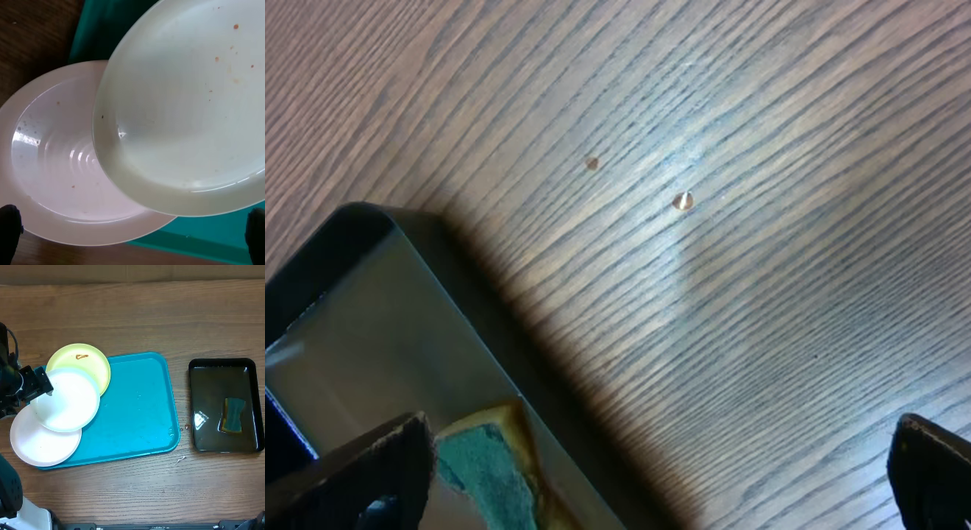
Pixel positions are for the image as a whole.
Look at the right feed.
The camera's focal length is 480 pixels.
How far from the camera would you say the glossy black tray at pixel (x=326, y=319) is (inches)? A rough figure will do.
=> 12 inches
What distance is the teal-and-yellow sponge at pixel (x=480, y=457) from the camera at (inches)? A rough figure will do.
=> 10 inches
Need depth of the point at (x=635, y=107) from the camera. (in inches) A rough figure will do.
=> 9 inches
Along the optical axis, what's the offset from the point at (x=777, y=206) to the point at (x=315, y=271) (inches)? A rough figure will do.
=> 2 inches
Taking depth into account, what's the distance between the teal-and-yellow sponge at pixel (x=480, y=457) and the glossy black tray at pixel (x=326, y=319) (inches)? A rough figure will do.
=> 5 inches
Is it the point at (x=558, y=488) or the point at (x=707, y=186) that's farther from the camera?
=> The point at (x=558, y=488)
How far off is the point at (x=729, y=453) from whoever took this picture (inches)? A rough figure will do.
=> 9 inches
